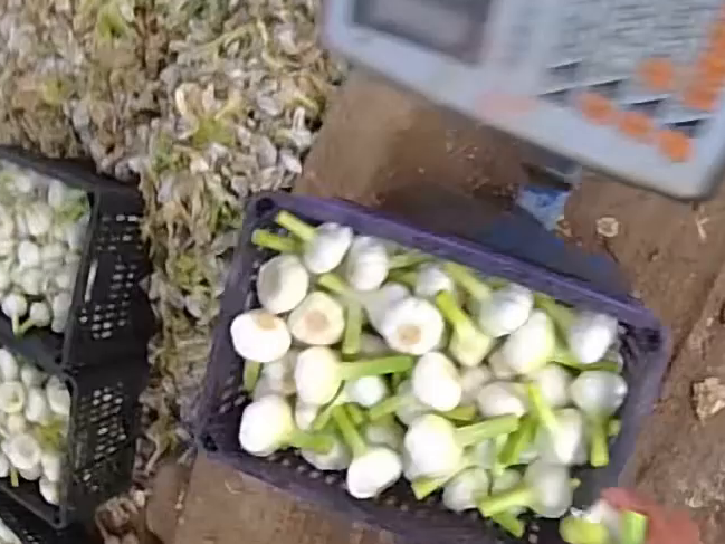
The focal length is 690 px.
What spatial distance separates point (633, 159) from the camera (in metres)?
0.335

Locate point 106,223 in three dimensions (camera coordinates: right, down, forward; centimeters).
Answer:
(-41.8, -8.9, 106.8)

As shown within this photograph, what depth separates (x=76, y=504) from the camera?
1.156 meters

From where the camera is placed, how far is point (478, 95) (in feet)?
1.200

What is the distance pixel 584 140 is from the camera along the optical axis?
0.346m

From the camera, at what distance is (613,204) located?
0.932 metres

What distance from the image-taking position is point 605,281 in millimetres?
834

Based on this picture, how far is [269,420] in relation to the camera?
73.9 centimetres

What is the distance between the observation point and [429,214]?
3.220 feet

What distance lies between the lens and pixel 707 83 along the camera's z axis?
289mm
